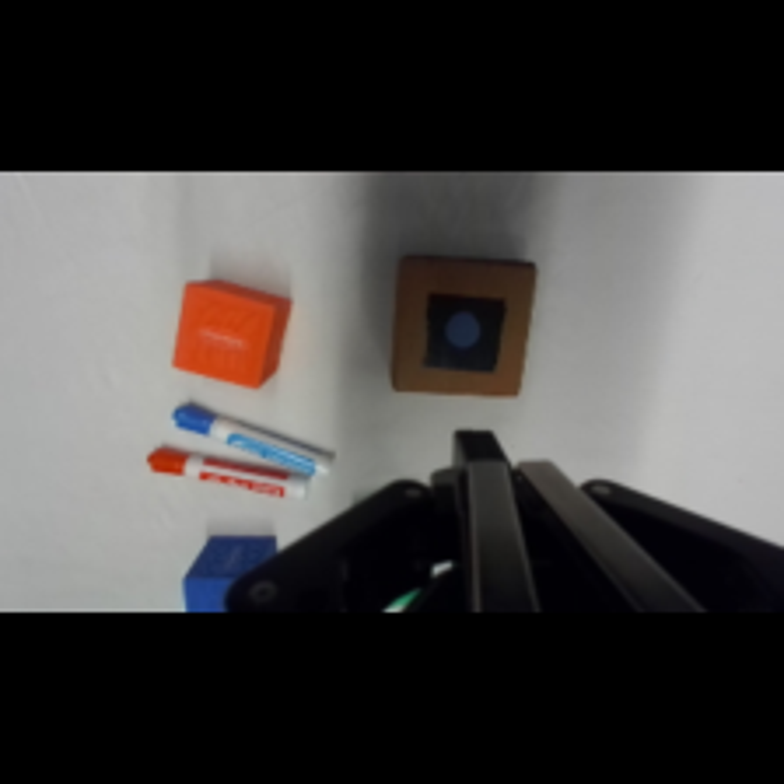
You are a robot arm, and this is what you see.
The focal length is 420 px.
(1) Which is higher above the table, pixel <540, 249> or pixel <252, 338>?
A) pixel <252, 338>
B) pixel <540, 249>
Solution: A
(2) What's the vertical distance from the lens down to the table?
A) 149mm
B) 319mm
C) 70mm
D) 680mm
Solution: B
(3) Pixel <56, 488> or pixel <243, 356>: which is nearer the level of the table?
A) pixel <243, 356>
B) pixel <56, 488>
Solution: B
